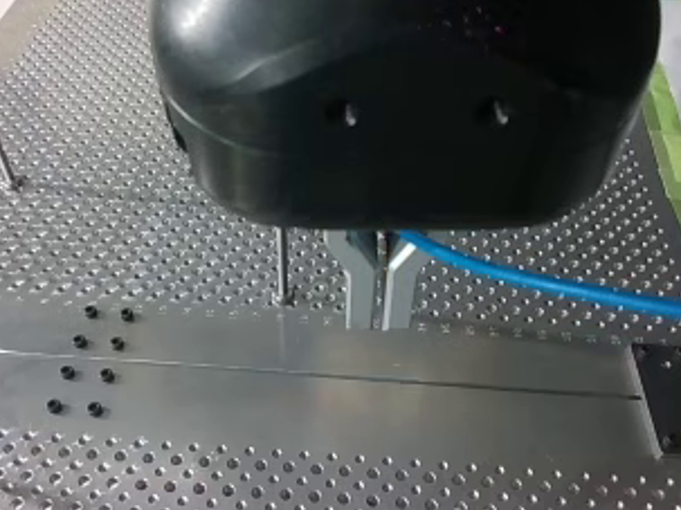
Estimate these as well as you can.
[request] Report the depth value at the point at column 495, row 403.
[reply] 52.8 cm.
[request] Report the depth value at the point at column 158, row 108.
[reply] 77.1 cm.
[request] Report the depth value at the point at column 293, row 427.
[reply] 50.5 cm.
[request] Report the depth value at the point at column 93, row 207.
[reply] 65.5 cm.
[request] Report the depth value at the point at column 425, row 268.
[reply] 62.5 cm.
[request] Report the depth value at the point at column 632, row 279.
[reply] 62.4 cm.
